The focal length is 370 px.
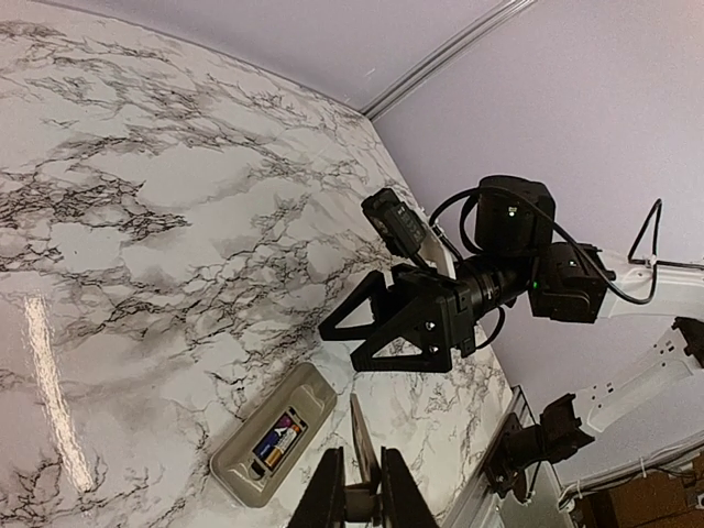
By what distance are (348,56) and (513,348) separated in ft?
2.276

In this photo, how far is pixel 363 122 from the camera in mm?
789

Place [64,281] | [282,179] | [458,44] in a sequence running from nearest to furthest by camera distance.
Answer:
[64,281] < [282,179] < [458,44]

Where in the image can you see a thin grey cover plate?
(360, 439)

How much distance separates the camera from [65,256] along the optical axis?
7.92 inches

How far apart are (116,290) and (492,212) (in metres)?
0.303

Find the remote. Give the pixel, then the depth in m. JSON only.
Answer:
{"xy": [276, 439], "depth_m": 0.244}

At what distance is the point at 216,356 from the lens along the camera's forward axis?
264 millimetres

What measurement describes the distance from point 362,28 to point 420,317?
1.952ft

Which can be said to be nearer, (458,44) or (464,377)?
(464,377)

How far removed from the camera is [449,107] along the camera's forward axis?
2.548ft

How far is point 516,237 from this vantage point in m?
0.304

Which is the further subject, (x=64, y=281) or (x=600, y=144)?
(x=600, y=144)

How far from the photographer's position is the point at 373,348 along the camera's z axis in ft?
0.887

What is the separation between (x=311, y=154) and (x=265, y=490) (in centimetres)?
45.2

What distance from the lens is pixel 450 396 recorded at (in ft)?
1.626

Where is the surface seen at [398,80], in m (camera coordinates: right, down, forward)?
(0.095, -0.454, 0.802)

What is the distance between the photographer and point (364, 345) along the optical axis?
0.888 ft

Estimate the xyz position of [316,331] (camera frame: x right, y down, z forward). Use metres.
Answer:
(-0.042, 0.059, 0.361)
